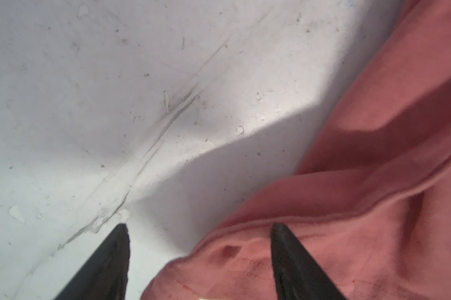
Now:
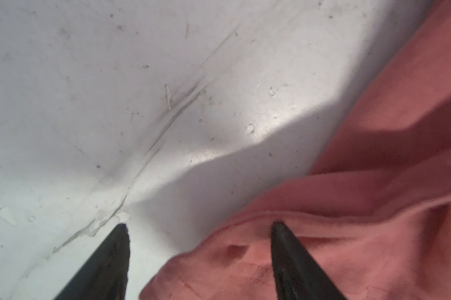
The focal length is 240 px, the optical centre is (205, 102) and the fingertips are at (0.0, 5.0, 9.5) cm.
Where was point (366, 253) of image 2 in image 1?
[349, 246]
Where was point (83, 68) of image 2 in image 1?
[91, 77]
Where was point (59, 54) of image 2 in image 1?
[70, 65]
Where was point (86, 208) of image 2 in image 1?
[90, 205]
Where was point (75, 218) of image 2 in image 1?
[79, 216]
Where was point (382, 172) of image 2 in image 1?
[359, 170]
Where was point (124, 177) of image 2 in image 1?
[126, 175]
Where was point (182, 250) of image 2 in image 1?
[180, 249]
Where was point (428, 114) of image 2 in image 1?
[396, 117]
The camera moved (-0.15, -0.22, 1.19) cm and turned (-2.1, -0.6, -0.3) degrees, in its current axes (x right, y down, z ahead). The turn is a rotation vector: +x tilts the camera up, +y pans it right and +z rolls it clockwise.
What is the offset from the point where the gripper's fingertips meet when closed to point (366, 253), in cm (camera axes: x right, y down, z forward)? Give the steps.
Match in image 1: (349, 246)
Lens distortion: small
With the camera's turn undone = (349, 246) rotated by (2.1, 0.6, 0.3) degrees = (349, 236)
Shift in x = 349 − 366 = -17 px
Pixels from centre = 349 − 205 = 144 px
Depth = (focal length × move right − pixels from centre × move ahead) / shift = (240 × (-0.15) − 144 × 1.19) / (-17) = (-36 − 171.36) / (-17) = -207.36 / (-17) = 12.2 cm
Right of the camera ≈ 8.2 cm
Down from the camera ≈ 7.2 cm
Offset = (right, down, depth) − fingertips = (8.2, 7.2, 12.2) − (0.0, 5.0, 9.5) = (8.2, 2.2, 2.7) cm
If I closed now, would that point be between the fingertips? no
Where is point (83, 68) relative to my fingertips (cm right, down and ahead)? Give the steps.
Match in image 1: (91, 77)
Lens distortion: small
With the camera's turn undone = (91, 77) rotated by (2.1, 0.6, 0.3) degrees = (94, 68)
Shift in x = 94 − 83 = 11 px
Pixels from centre = 94 − 205 = -111 px
Depth = (focal length × move right − pixels from centre × move ahead) / shift = (240 × (-0.15) − (-111) × 1.19) / 11 = (-36 − (-132.09)) / 11 = 96.09 / 11 = 8.7 cm
Right of the camera = (x − centre x) × depth / focal length = (83 − 205) × 8.7 / 240 = -4.4 cm
Down from the camera = (y − centre y) × depth / focal length = (68 − 102) × 8.7 / 240 = -1.2 cm
Offset = (right, down, depth) − fingertips = (-4.4, -1.2, 8.7) − (0.0, 5.0, 9.5) = (-4.4, -6.2, -0.8) cm
If I closed now, would that point be between the fingertips? no
